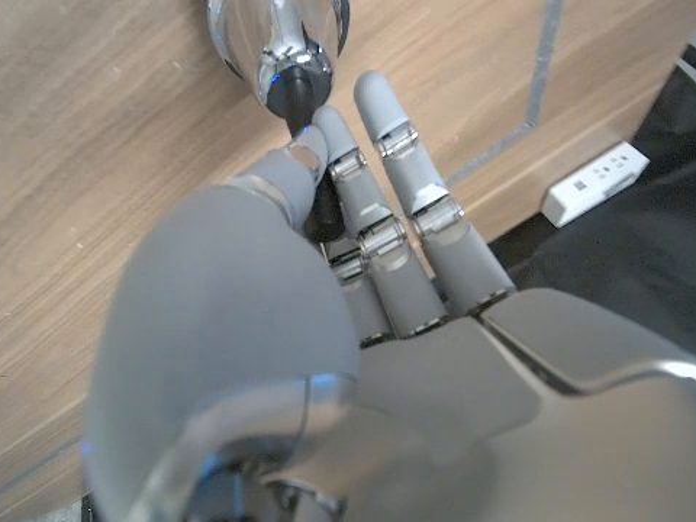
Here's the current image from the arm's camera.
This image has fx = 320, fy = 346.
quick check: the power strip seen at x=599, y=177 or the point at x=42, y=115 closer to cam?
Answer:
point at x=42, y=115
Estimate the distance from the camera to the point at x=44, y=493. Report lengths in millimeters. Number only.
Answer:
639
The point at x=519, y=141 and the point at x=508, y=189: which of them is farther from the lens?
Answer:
point at x=508, y=189
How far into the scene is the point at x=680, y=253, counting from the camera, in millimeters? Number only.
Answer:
537
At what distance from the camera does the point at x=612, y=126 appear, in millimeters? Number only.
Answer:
521
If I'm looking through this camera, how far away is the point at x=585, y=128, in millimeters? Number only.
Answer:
489
